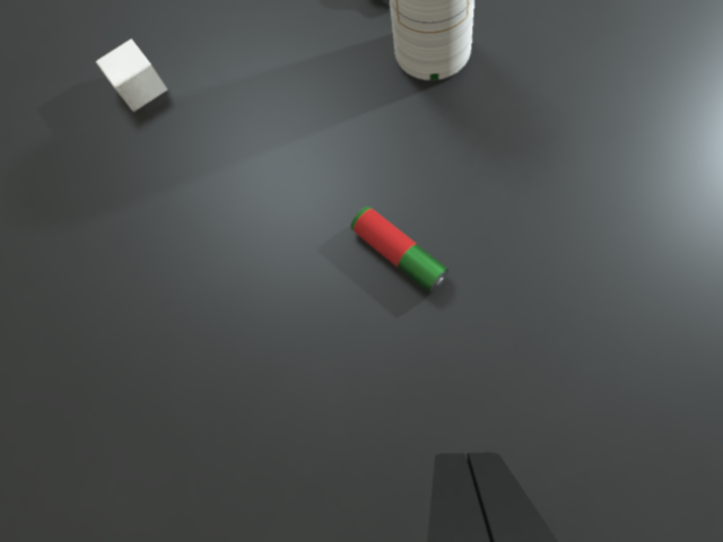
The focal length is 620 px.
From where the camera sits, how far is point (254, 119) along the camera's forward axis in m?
0.434

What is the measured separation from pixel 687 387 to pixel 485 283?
0.410ft

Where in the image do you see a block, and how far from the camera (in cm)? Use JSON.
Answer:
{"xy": [131, 75], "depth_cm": 42.3}

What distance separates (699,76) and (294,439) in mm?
351

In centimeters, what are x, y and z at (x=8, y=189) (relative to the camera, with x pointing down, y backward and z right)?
(-5.7, -43.8, -24.7)

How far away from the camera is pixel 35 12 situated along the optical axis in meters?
0.494

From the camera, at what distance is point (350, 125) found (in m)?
0.423

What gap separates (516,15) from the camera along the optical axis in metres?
0.438

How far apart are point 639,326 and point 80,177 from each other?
1.242 ft

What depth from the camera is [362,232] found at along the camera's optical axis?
0.378 metres

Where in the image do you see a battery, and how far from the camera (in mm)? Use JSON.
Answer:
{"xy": [399, 248], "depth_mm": 367}

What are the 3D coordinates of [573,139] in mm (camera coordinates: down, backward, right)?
(-86, -398, 138)

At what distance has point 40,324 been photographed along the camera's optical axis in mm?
399

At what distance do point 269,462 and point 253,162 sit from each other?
19.7 cm

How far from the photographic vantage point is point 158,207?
1.372 ft

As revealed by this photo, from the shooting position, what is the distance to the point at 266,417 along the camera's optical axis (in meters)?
0.360
